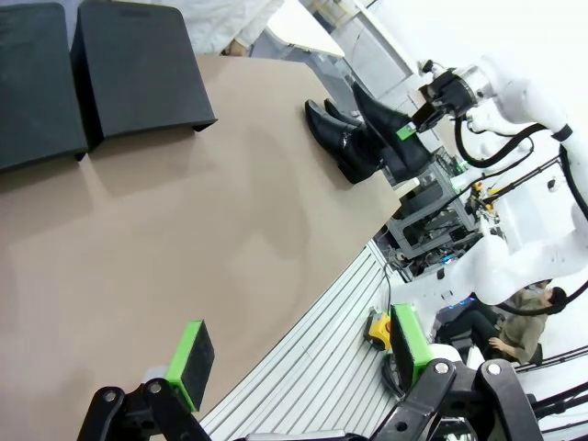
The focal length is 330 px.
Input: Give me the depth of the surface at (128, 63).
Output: 41.5 centimetres
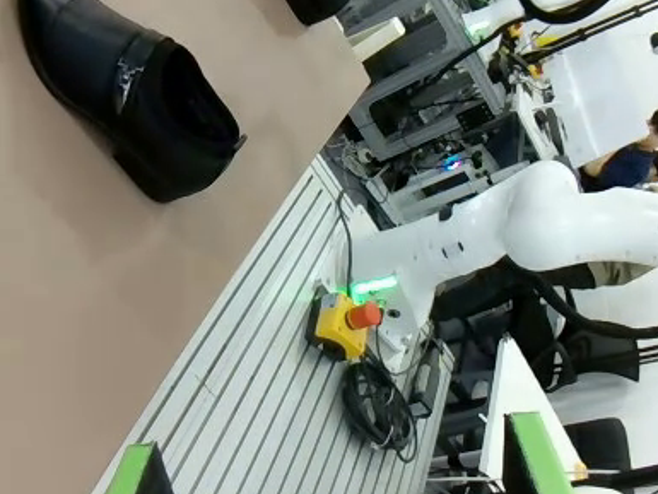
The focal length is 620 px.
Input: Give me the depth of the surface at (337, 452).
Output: 89.9 centimetres
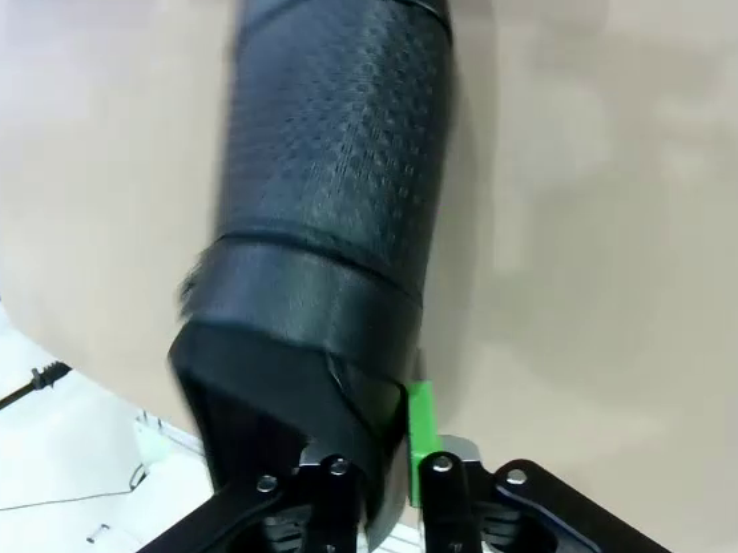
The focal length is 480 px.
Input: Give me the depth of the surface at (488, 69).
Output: 18.6 centimetres
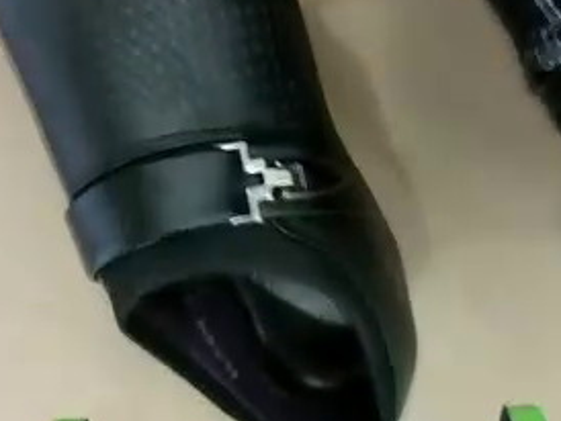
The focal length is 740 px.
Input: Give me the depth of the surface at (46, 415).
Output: 41.3 centimetres
